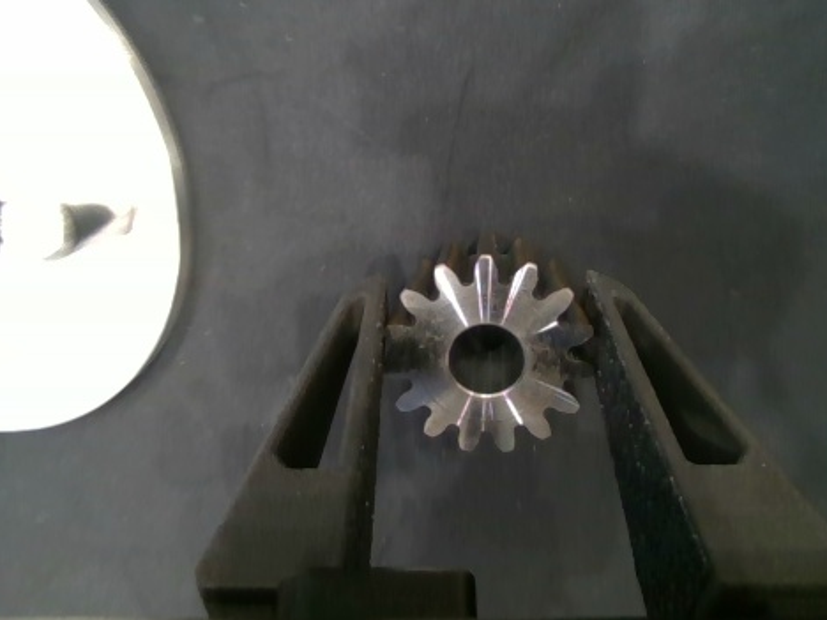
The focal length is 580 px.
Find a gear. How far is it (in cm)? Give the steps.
Position in the image: (486, 338)
Opposite edges: (487, 431), (495, 263)
Span in pixels = √((495 - 487)² + (431 - 263)²) = 168 px
Physical span ≈ 3.5 cm
Depth = focal length × physical span / span in pixels = 580 × 3.5 / 168 = 12.1 cm
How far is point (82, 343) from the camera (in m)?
0.150
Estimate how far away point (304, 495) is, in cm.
7.2
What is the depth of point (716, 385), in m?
0.141
